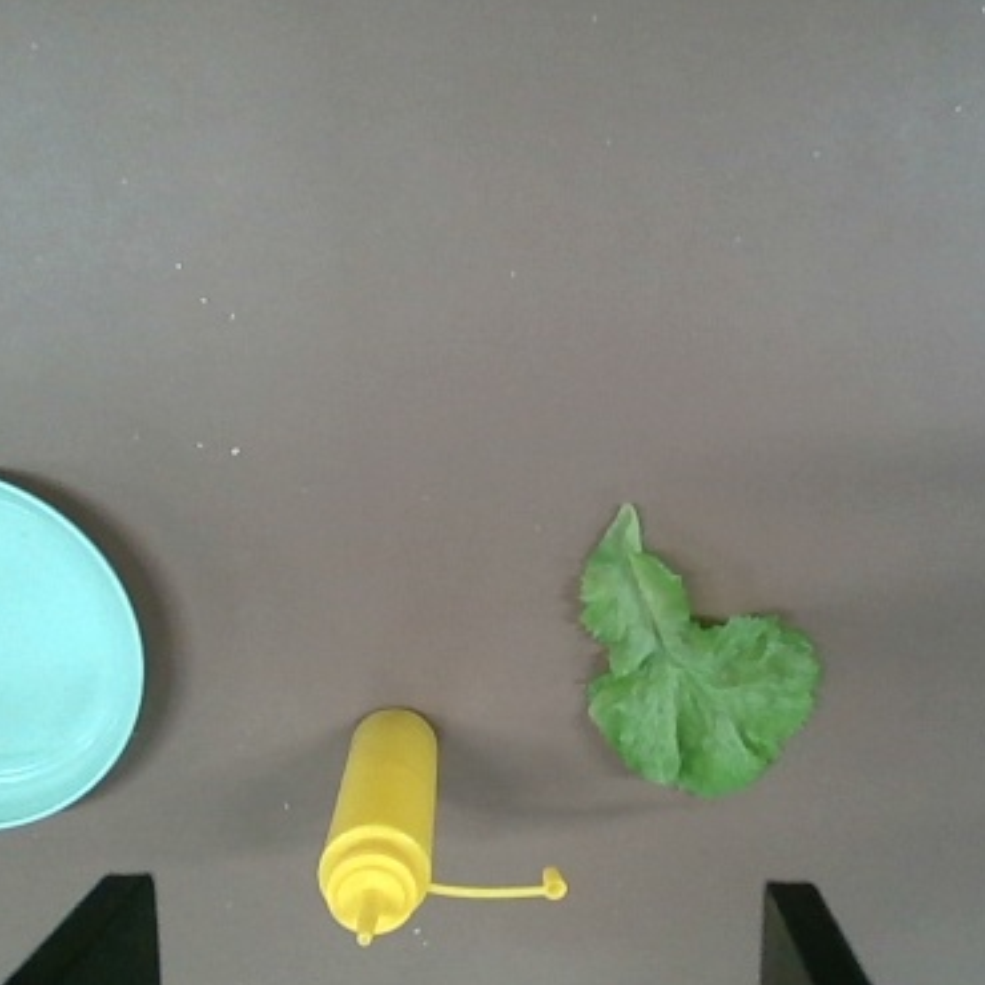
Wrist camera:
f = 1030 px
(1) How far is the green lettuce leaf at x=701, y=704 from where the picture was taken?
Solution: 56.0cm.
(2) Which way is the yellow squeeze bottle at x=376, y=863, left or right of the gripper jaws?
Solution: Left.
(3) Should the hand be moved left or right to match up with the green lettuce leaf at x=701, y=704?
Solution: Right.
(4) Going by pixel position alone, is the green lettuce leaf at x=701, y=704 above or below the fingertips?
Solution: Above.
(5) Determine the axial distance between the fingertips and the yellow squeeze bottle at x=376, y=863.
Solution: 25.5cm.
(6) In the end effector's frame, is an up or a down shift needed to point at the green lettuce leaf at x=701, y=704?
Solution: Down.
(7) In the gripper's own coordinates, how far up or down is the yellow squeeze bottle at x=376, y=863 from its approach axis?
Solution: 11.0cm down.
